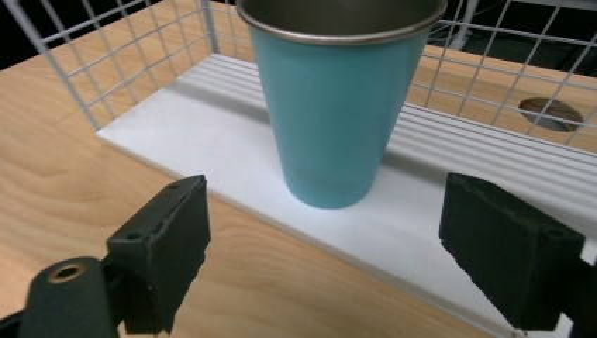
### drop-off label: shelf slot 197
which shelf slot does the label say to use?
slot 197

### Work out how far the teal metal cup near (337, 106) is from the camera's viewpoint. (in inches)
I'd estimate 5.4 inches.

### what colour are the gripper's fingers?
the gripper's fingers are black.

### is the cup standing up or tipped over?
the cup is standing upright.

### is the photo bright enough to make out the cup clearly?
yes, it's lit well enough to see the cup clearly.

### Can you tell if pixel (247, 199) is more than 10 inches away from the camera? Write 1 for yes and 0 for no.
0

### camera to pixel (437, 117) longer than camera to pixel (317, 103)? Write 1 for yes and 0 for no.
1

